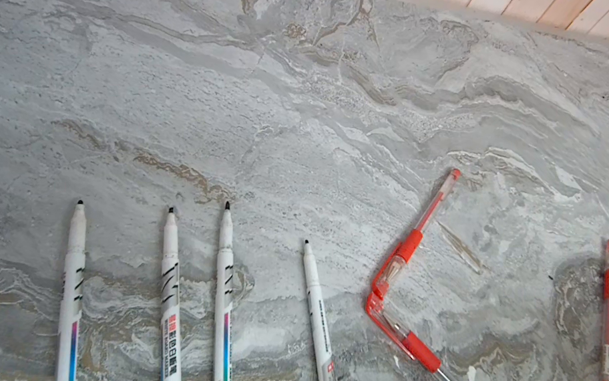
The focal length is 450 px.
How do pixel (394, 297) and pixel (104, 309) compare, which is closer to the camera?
Pixel (104, 309)
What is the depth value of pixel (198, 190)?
32.0 centimetres
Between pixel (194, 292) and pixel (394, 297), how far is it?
14.2 centimetres
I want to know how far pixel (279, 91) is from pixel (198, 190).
11.2 centimetres
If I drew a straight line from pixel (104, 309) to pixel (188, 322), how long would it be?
4.7 centimetres
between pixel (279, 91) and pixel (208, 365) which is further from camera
Pixel (279, 91)
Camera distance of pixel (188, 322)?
28.2 centimetres
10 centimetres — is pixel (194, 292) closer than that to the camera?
No
